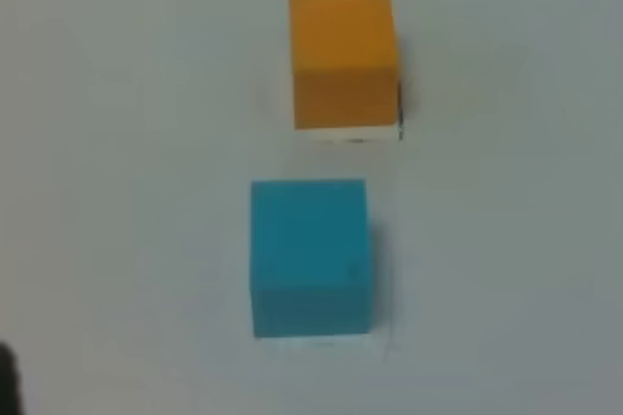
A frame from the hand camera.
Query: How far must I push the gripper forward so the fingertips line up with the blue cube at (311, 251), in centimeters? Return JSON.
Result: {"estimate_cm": 21.9}
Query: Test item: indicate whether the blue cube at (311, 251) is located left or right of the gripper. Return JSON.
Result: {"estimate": "left"}
